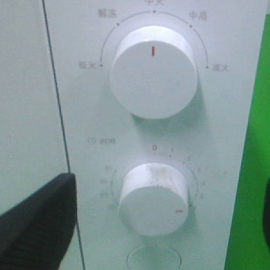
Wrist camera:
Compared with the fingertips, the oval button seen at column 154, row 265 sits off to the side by 1.2 cm to the left.
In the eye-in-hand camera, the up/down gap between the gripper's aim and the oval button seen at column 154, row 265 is 9.8 cm down.
